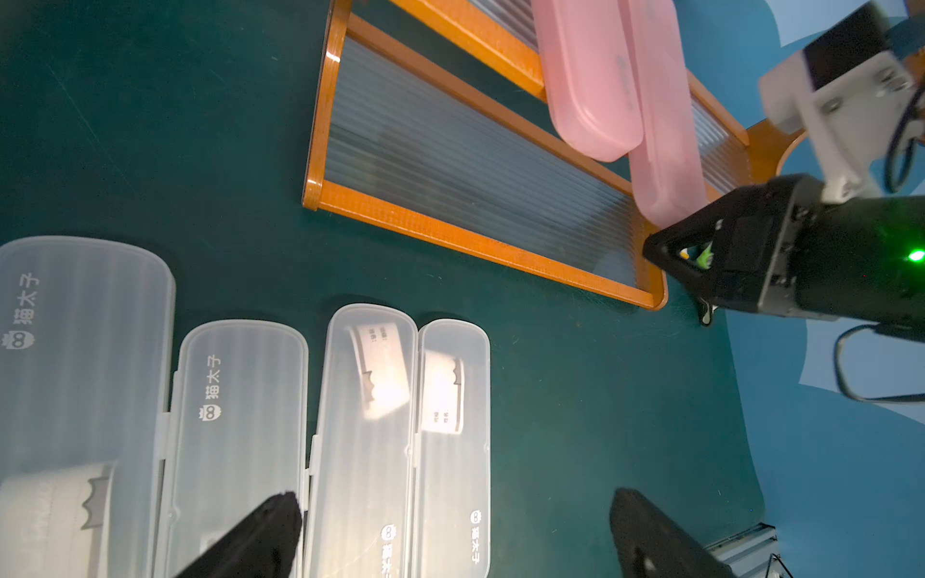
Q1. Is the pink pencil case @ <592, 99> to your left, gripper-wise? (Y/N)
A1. N

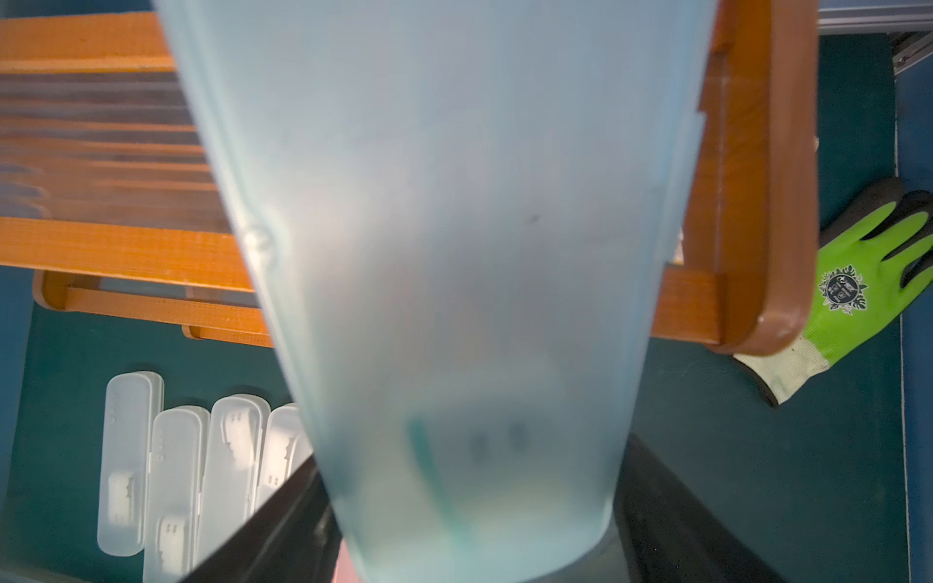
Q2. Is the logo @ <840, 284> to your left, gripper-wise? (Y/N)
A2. N

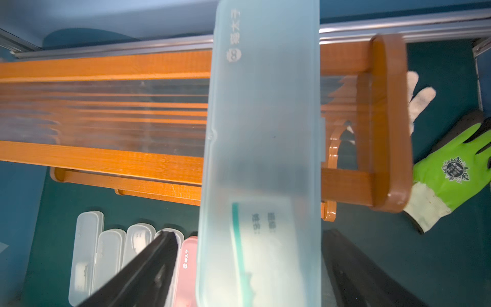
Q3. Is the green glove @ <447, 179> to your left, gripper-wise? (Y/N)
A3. N

